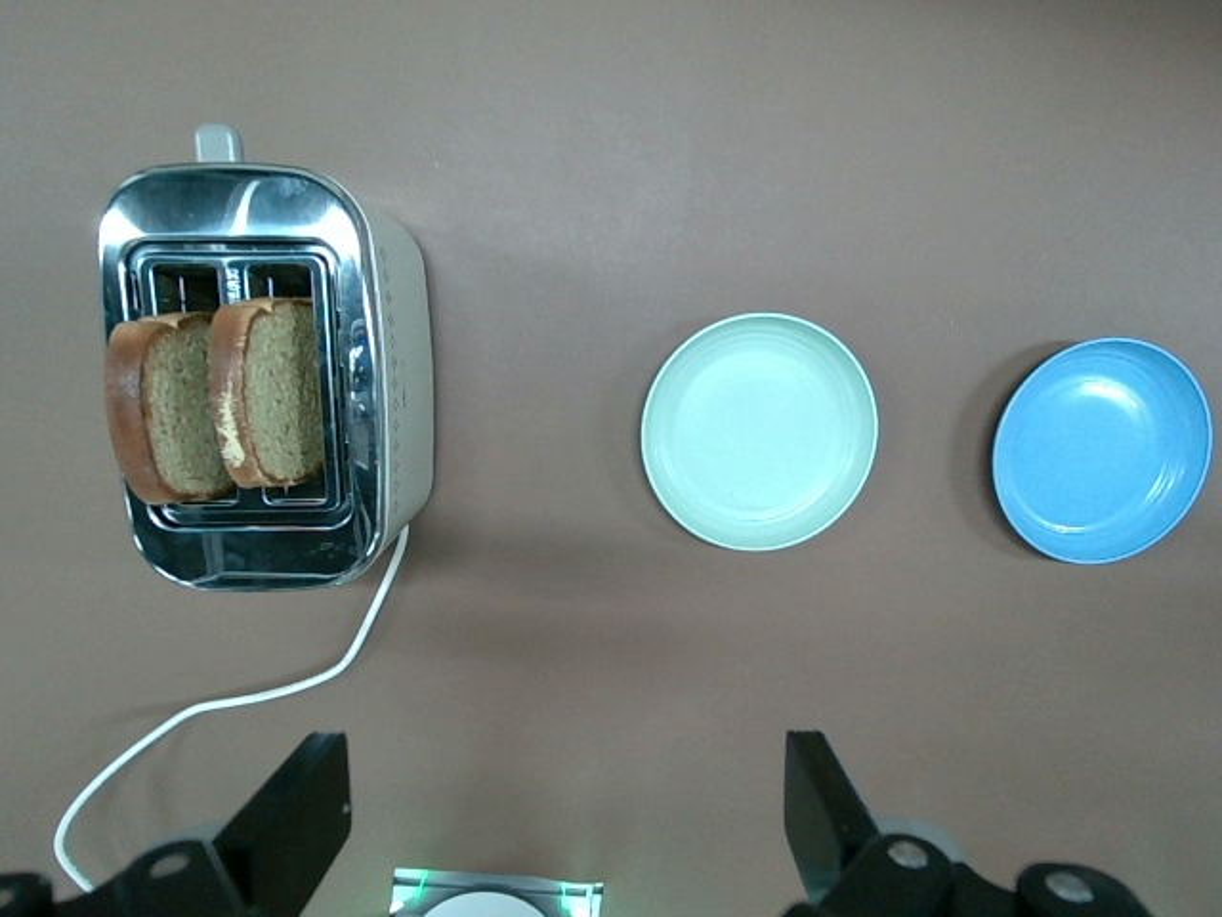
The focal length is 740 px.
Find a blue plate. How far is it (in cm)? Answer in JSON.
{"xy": [1104, 453], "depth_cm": 64.9}
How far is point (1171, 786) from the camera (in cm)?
72.0
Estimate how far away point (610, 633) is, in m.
0.657
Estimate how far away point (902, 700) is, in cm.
68.6
